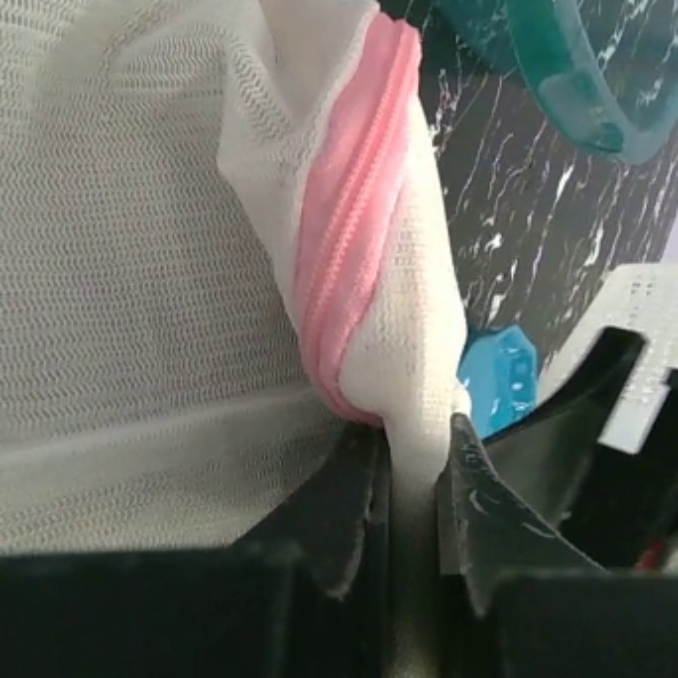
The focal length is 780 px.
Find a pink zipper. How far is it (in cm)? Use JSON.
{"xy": [355, 179], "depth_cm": 11.3}
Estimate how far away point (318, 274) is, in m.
0.112
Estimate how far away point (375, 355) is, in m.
0.114
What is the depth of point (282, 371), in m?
0.149
